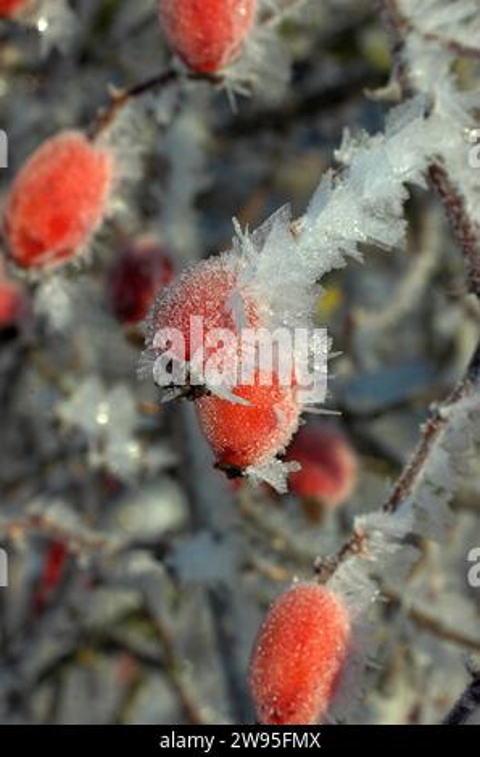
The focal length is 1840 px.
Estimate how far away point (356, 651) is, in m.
0.241
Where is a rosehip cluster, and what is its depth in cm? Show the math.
Position in the image: (256, 398)
Endpoints: (189, 269), (266, 463)
Size in the image = sqrt((266 - 189)^2 + (463 - 269)^2) = 209 px
Physical size: about 2.5 cm
Distance = focal length * physical size / size in the image = 1840 * 2.5 / 209 = 22.0 cm
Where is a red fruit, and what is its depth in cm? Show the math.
Position in the image: (300, 656)
Endpoints: (281, 723), (319, 587)
Size in the image = sqrt((319 - 281)^2 + (723 - 587)^2) = 141 px
Physical size: about 1.8 cm
Distance = focal length * physical size / size in the image = 1840 * 1.8 / 141 = 23.5 cm
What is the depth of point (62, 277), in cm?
30.5
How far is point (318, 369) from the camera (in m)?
0.220
